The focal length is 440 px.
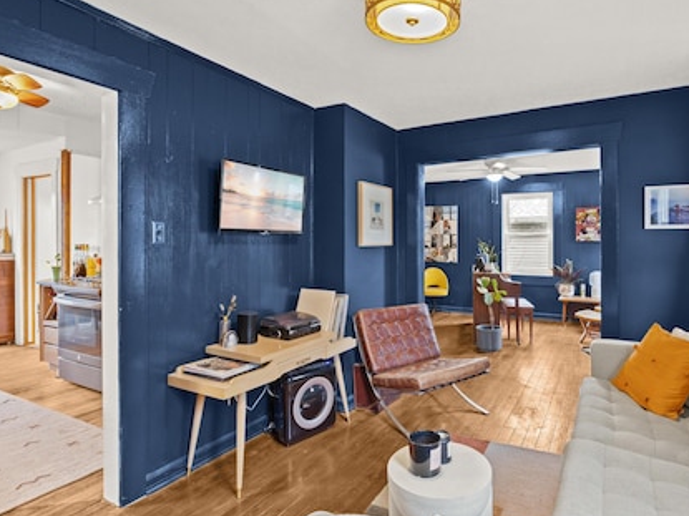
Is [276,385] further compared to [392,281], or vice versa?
[392,281]

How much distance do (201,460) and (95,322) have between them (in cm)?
207

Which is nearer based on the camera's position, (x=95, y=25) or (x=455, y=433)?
(x=95, y=25)

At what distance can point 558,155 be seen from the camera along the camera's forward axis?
587cm

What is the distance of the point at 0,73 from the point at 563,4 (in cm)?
370

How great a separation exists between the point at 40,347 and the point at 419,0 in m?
5.88

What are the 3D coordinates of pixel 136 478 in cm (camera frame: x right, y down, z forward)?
(-113, 122, 263)

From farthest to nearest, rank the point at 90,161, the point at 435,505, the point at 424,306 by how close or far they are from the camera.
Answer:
the point at 90,161 → the point at 424,306 → the point at 435,505

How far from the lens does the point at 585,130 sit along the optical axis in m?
3.49

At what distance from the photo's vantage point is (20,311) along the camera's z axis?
6.53 metres

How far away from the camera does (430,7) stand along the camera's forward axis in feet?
5.64

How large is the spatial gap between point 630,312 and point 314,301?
253cm

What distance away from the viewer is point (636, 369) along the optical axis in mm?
2521

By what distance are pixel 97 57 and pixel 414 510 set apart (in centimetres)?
260

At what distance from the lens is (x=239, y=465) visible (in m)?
2.61

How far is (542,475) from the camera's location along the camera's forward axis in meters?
2.56

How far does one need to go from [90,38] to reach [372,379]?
108 inches

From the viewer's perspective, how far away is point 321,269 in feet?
12.9

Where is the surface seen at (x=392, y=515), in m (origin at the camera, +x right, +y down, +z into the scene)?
(0.21, 1.06, 1.83)

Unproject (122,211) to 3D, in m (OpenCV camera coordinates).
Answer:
(-1.19, -0.26, 2.58)

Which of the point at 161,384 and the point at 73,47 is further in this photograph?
the point at 161,384

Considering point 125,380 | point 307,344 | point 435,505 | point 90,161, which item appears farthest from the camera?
point 90,161

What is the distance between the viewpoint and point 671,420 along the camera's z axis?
7.22ft
